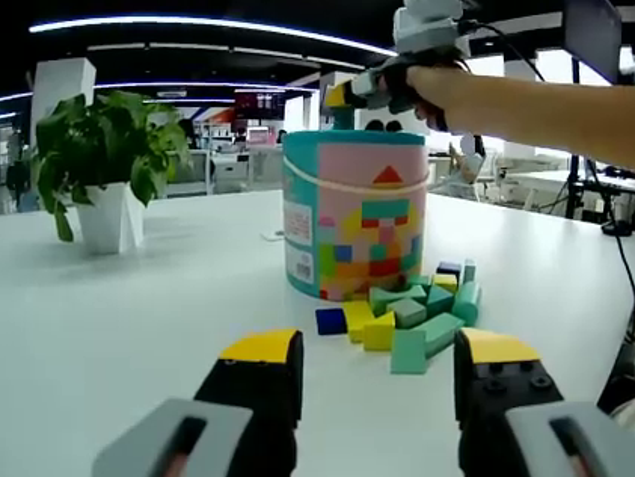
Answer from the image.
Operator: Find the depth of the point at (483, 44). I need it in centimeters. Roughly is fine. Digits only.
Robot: 409
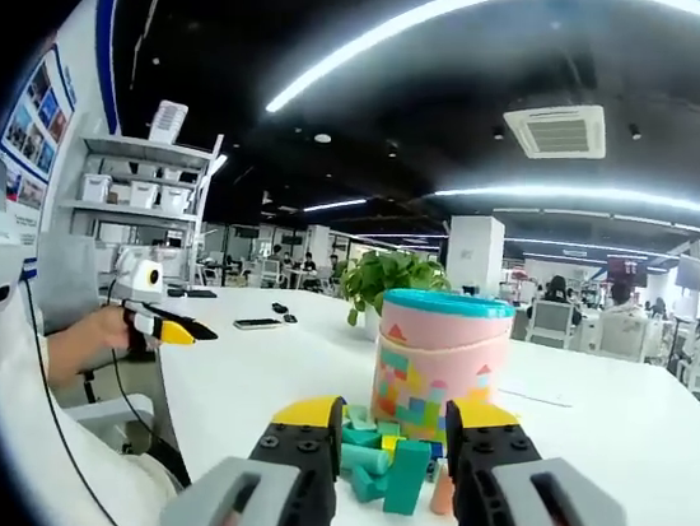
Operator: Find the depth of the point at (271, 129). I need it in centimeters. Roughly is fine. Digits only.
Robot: 329
